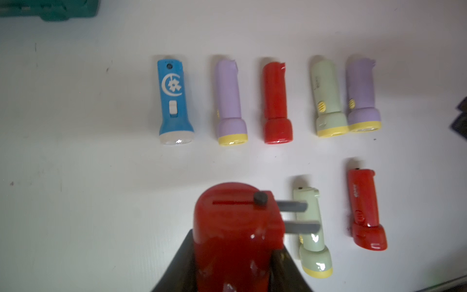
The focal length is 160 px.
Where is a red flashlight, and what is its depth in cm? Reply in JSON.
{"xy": [278, 127], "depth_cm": 24.6}
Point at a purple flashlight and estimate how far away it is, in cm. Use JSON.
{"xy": [363, 116], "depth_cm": 27.3}
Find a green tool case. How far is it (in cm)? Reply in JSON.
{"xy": [54, 10], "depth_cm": 21.9}
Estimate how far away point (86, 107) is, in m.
0.239
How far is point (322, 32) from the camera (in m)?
0.312
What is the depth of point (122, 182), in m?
0.242
